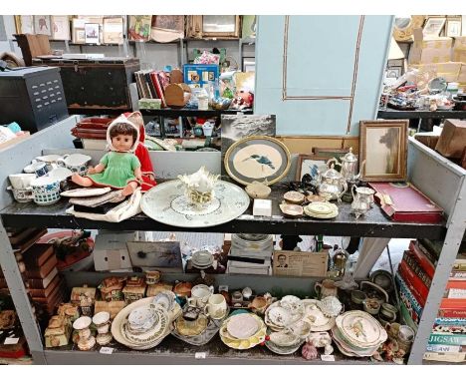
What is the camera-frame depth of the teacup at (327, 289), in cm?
190.7
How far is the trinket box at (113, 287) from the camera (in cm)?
191.0
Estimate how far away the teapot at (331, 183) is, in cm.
162.4
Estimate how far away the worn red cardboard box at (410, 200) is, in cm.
147.9
